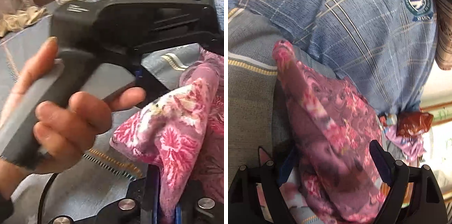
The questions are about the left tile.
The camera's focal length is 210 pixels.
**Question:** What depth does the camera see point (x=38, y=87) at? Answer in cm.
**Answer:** I'd say 13.9 cm.

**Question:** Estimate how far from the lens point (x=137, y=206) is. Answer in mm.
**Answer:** It's about 80 mm away.

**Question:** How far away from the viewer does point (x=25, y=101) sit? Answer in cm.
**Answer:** Point (x=25, y=101) sits about 13.6 cm away.

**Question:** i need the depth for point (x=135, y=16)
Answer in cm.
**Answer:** I'd estimate 13.6 cm.

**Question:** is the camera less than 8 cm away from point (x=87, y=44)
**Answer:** No

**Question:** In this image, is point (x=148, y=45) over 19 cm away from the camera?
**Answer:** No

